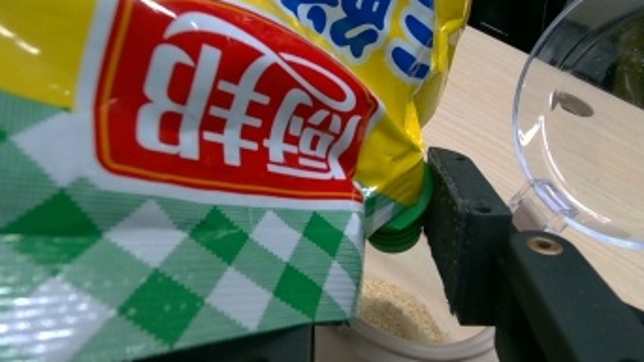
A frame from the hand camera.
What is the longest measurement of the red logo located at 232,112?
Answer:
It measures roughly 4.0 cm.
